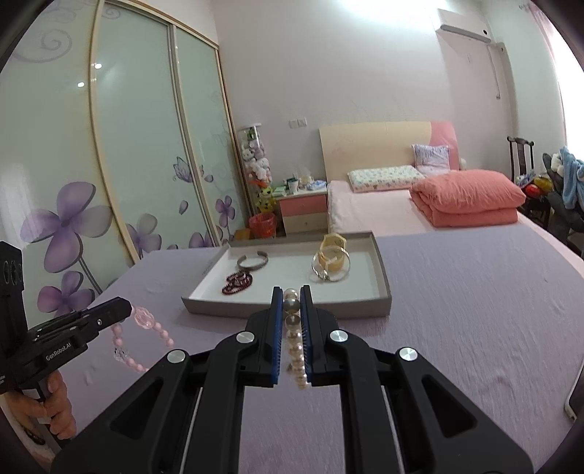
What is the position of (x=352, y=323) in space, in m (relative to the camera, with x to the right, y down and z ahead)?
(0.081, 0.115, 0.278)

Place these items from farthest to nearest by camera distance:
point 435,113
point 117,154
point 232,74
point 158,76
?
point 232,74 > point 435,113 > point 158,76 > point 117,154

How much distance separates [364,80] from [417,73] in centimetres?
61.3

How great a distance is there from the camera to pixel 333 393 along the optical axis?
192mm

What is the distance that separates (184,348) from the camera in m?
0.276

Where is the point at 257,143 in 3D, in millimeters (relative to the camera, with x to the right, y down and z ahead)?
(-324, -889, 2010)

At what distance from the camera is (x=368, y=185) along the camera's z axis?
1.720 metres

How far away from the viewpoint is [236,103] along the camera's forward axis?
2.025 metres

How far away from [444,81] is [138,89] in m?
2.739

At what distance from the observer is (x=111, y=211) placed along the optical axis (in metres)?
0.770

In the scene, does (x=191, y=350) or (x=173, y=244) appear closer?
(x=191, y=350)

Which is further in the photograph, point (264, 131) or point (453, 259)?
point (264, 131)

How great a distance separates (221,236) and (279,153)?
104.3 centimetres

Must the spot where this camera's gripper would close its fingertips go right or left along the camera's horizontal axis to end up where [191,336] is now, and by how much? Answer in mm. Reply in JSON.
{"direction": "left", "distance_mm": 154}

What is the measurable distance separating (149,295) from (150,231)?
0.827 metres

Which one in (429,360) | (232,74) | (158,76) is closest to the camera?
(429,360)

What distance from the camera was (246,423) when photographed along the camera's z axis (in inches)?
6.68

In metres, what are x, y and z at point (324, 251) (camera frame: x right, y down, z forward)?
(0.061, 0.026, 0.414)

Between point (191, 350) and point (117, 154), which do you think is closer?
point (191, 350)

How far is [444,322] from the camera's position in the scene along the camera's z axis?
0.767 ft

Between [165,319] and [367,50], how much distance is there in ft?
8.448

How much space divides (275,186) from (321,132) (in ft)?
2.415

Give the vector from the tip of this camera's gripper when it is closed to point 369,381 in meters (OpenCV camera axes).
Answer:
(0.021, 0.004, -0.078)

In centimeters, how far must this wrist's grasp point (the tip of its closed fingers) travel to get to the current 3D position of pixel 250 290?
27.3

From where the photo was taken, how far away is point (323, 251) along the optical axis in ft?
1.358

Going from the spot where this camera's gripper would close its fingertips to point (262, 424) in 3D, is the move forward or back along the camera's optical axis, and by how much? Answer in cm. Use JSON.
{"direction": "forward", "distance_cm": 3.8}

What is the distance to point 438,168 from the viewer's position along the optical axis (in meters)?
1.757
